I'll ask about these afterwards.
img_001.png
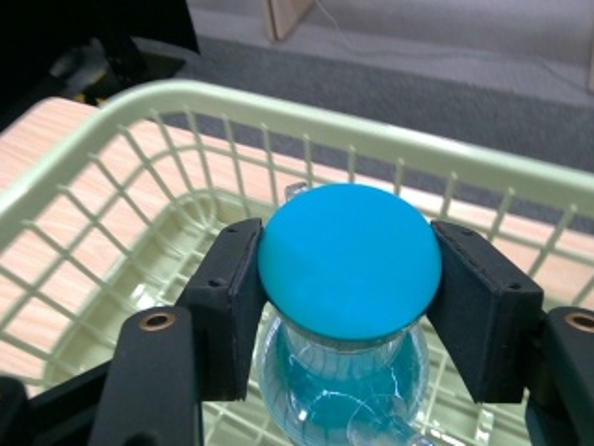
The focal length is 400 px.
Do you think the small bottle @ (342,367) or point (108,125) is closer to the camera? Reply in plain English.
That's the small bottle @ (342,367).
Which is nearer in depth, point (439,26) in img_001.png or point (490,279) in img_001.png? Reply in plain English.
Point (490,279) in img_001.png is closer.
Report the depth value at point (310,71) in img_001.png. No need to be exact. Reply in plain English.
It's roughly 159 cm from the lens.
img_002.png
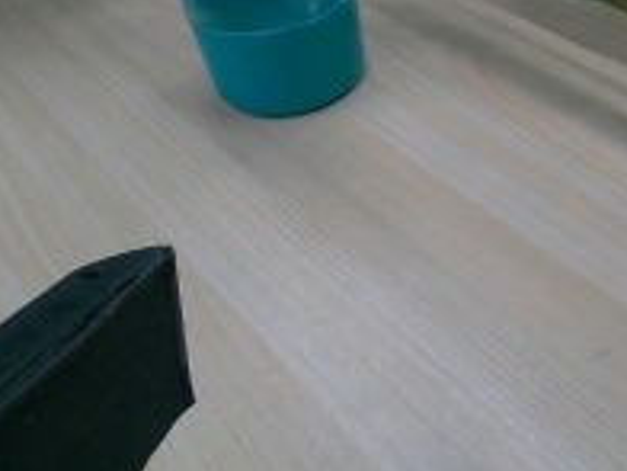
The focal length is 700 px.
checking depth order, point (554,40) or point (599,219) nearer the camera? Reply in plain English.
Should be point (599,219).
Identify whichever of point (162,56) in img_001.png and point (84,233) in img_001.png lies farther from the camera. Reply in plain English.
Point (162,56) in img_001.png is the more distant one.
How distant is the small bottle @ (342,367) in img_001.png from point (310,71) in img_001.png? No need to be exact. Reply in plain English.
Estimated: 162 cm.
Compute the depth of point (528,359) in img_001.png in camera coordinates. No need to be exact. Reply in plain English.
Point (528,359) in img_001.png sits about 7 cm away.
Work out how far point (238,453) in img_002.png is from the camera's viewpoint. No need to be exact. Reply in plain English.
Point (238,453) in img_002.png sits about 19 cm away.
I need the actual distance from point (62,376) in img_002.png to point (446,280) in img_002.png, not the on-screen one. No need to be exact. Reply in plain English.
approx 15 cm
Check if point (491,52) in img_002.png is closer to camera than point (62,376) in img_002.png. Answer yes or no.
no
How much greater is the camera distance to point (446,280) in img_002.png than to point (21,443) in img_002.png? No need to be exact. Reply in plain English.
Point (446,280) in img_002.png is 14 cm farther back.
